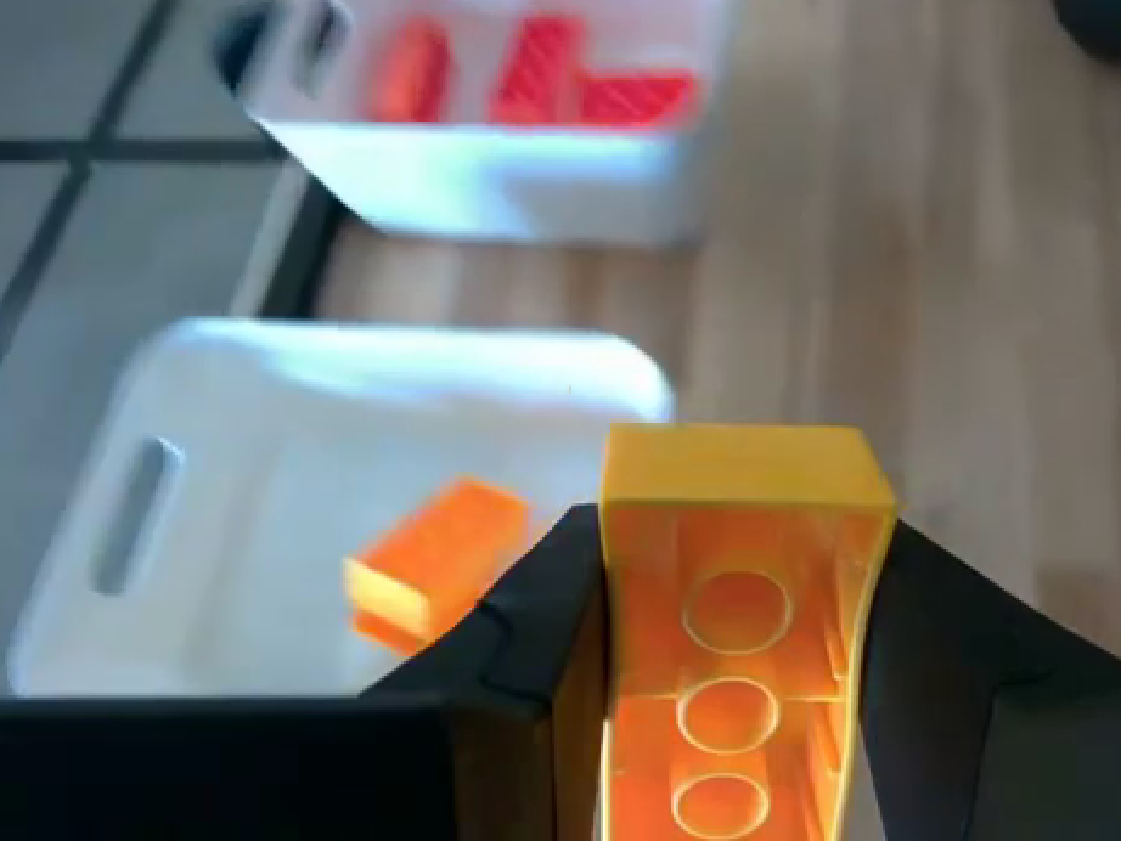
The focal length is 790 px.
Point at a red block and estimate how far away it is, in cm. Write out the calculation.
Position in the image: (533, 100)
Edge pixels: (507, 65), (576, 76)
Size in pixels = √((576 − 507)² + (76 − 65)²) = 70 px
True size ≈ 3.6 cm
Depth = focal length × true size ÷ size in pixels = 790 × 3.6 ÷ 70 = 40.6 cm
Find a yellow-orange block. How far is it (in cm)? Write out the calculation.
Position in the image: (431, 565)
Edge pixels: (355, 627), (523, 503)
Size in pixels = √((523 − 355)² + (627 − 503)²) = 209 px
True size ≈ 7.5 cm
Depth = focal length × true size ÷ size in pixels = 790 × 7.5 ÷ 209 = 28.3 cm
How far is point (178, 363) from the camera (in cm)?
29.1
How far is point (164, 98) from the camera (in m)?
1.782
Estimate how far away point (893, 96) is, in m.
0.385
